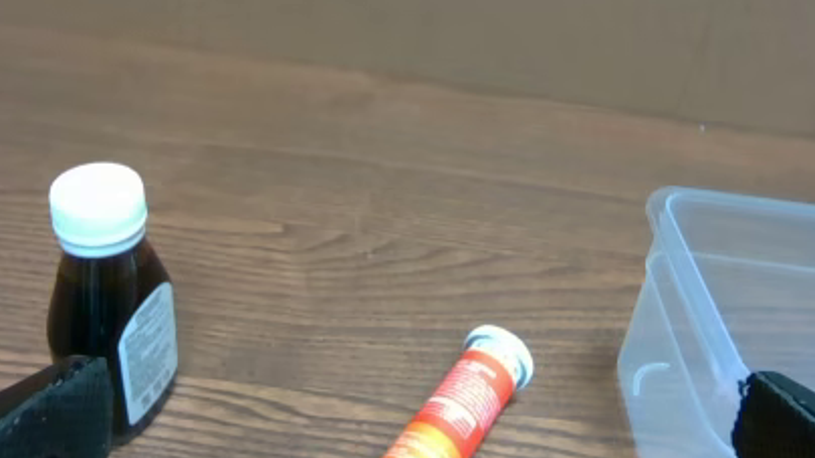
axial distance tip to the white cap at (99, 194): 11.8 centimeters
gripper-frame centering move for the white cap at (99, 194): left by 10.6 centimeters and down by 3.2 centimeters
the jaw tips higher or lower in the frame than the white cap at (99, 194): lower
